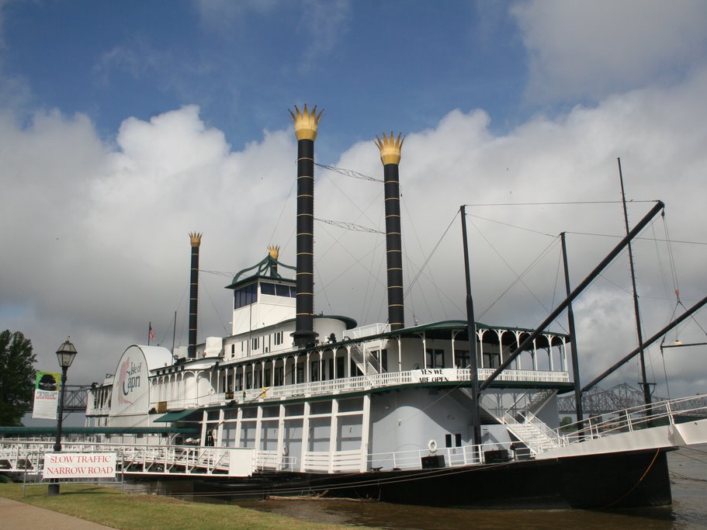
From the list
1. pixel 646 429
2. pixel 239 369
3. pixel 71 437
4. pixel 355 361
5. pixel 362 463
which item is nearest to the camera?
pixel 646 429

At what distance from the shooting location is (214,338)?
4533cm

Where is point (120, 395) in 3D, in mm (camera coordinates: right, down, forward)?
(-19171, 10751, 53311)

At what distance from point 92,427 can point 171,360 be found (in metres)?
10.3

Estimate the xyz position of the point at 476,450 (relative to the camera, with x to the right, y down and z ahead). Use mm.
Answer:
(4927, 7410, 25588)

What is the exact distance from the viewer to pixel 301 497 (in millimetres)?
26712

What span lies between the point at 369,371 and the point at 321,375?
3.33m

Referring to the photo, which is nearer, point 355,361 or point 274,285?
point 355,361

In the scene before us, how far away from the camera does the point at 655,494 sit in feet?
76.6

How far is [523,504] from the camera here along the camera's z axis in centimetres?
2209

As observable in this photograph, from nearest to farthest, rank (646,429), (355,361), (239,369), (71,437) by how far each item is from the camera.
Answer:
(646,429)
(355,361)
(239,369)
(71,437)

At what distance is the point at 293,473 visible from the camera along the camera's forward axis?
27751 millimetres

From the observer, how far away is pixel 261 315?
43929 mm

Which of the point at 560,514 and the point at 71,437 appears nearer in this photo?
the point at 560,514

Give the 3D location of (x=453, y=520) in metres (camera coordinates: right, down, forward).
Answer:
(3.26, 8.31, 20.87)

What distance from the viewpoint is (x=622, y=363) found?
2510 centimetres

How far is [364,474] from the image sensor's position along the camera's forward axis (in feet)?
82.3

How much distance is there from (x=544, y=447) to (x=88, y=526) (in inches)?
677

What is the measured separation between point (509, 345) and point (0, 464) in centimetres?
3025

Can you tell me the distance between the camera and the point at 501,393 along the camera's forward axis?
26.8 m

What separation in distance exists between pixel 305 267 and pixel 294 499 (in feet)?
50.8

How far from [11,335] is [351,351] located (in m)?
50.2

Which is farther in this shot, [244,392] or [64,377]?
[244,392]
